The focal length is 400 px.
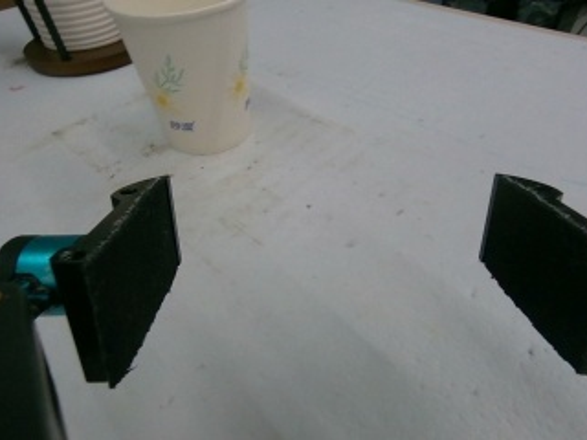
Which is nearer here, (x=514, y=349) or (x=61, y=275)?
(x=61, y=275)

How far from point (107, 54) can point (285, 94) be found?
0.16 m

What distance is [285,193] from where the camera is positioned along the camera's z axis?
20.4 centimetres

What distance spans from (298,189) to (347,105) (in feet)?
0.30

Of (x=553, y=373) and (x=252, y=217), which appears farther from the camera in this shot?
(x=252, y=217)

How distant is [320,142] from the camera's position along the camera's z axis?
0.24 metres

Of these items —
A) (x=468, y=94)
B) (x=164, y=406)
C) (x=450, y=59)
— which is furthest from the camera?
(x=450, y=59)

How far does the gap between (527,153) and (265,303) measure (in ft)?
0.55

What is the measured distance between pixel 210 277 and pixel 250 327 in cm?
3.1

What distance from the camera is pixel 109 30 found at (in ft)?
1.08

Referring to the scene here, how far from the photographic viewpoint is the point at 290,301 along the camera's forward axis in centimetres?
15.8

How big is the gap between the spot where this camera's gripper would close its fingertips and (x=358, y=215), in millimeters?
81

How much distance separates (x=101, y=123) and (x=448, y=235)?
226 mm

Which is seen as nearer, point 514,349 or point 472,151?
point 514,349

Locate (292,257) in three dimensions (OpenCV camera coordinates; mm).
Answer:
(0, 16, 173)

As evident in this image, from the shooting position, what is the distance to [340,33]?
0.36 metres

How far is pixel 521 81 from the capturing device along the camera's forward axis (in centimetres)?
27.9

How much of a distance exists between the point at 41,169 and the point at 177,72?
105mm

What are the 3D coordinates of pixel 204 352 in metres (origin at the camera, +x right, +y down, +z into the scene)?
(-0.032, 0.048, 0.144)

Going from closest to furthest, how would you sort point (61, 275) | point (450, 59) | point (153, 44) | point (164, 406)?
point (61, 275) → point (164, 406) → point (153, 44) → point (450, 59)

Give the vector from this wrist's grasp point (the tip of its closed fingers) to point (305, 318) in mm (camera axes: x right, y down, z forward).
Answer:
(-6, 31, 40)

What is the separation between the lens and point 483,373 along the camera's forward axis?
0.13 m

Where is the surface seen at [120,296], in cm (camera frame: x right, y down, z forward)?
(-3.3, 1.5, 7.6)

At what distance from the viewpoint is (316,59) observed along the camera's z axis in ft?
1.05

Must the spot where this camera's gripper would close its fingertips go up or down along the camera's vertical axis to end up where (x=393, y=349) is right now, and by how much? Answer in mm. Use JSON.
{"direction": "down", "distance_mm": 40}

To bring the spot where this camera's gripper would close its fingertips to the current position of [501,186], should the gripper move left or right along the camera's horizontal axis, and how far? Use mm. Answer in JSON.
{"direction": "right", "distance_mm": 40}

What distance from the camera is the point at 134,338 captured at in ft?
0.26
